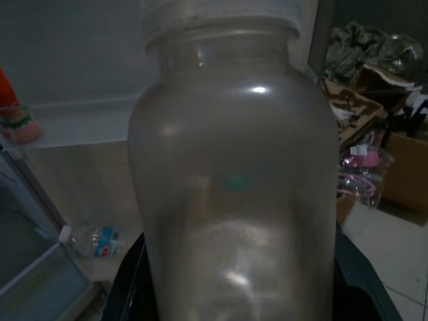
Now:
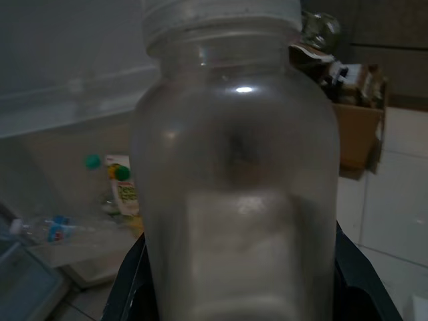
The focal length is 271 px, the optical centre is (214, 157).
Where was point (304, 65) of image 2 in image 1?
[381, 91]
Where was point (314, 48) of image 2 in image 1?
[391, 73]
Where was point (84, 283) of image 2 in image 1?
hidden
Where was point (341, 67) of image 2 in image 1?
[425, 98]
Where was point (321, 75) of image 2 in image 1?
[396, 104]
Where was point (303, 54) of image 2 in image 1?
[380, 79]
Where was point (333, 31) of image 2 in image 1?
[416, 57]
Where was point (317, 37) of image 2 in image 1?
[395, 61]
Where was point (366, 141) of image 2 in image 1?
out of view
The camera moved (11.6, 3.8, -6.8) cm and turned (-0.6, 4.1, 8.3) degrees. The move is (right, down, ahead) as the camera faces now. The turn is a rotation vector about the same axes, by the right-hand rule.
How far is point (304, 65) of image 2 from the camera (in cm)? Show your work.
Match in image 1: (381, 91)
Lens distortion: small
Corrected for the turn = (381, 91) rotated by (0.6, -4.1, -8.3) degrees = (345, 69)
Disparity in x = 345 - 304 = 41 px
Pixels from centre = 345 - 214 = 131 px
Depth = (focal length * move right - pixels from centre * move ahead) / disparity = (271 * 11.6 - 131 * (-6.8)) / 41 = (3143.6 - (-890.8)) / 41 = 4034.4 / 41 = 98.4 cm
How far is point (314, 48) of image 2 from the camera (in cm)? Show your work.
Match in image 1: (391, 73)
Lens distortion: small
Corrected for the turn = (391, 73) rotated by (0.6, -4.1, -8.3) degrees = (352, 51)
Disparity in x = 352 - 314 = 38 px
Pixels from centre = 352 - 214 = 138 px
Depth = (focal length * move right - pixels from centre * move ahead) / disparity = (271 * 11.6 - 138 * (-6.8)) / 38 = (3143.6 - (-938.4)) / 38 = 4082 / 38 = 107.4 cm
